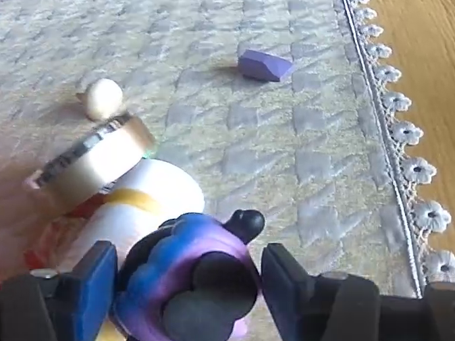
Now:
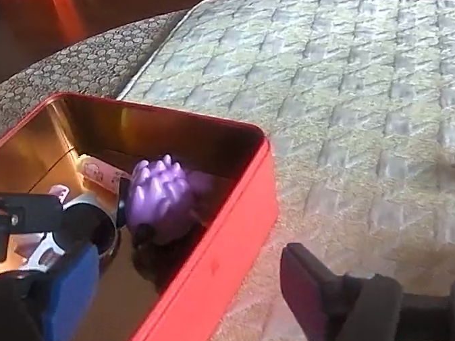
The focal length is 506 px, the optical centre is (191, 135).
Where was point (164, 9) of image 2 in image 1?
out of view
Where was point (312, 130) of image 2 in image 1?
out of view
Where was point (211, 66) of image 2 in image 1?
out of view
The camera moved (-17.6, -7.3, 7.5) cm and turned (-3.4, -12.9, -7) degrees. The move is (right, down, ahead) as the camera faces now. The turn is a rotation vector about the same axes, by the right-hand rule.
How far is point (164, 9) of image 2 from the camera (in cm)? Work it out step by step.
Match in image 1: out of view, so can't triangulate
Estimated depth ≈ 179.5 cm
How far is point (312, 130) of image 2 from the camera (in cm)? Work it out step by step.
Match in image 1: out of view, so can't triangulate
Estimated depth ≈ 37.9 cm
